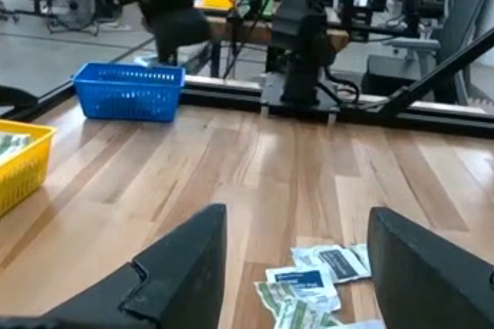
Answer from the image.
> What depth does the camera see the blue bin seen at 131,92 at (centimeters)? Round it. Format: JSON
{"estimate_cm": 66}
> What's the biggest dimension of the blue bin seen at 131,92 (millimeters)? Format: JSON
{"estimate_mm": 140}
